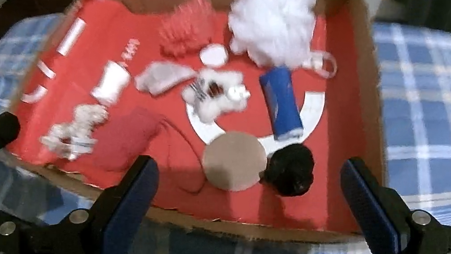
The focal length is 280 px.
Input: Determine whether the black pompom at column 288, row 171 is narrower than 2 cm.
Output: no
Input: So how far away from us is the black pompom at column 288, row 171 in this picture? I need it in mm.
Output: about 193 mm
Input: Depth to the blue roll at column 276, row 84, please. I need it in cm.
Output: about 26.2 cm
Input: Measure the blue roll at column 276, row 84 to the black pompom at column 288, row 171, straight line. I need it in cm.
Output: about 9.4 cm
